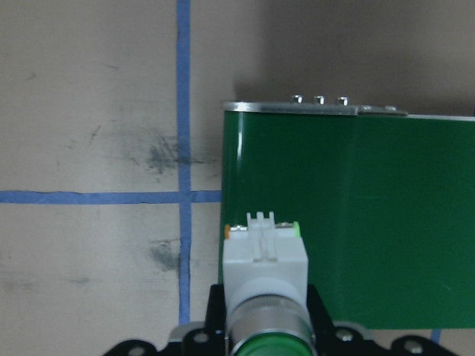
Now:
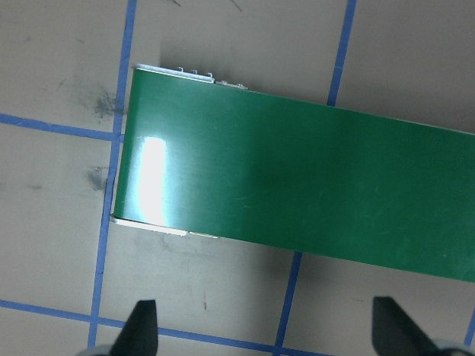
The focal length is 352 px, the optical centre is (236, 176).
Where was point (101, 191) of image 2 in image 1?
[174, 271]
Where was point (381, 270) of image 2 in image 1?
out of view
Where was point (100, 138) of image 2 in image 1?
[162, 202]
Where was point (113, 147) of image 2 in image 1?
[183, 211]
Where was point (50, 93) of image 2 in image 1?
[80, 151]
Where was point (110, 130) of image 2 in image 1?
[175, 188]
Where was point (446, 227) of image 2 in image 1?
out of view
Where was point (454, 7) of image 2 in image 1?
out of view
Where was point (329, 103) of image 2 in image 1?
out of view
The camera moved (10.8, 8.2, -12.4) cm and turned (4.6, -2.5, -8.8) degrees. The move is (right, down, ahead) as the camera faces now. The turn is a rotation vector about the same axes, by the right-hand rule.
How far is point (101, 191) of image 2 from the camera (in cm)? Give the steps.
Same point in image 1: (174, 271)
Lens distortion: small
Corrected for the turn = (174, 271) rotated by (-4.6, 2.5, 8.8) degrees = (172, 291)
Shift in y = 291 - 191 = 100 px
Pixels from centre = 291 - 176 = 115 px
Depth = (focal length * move down - pixels from centre * move ahead) / shift = (352 * 8.2 - 115 * (-12.4)) / 100 = (2886.4 - (-1426)) / 100 = 4312.4 / 100 = 43.1 cm
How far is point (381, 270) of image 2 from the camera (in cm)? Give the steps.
Same point in image 1: out of view, so can't triangulate
Depth ~ 43.8 cm
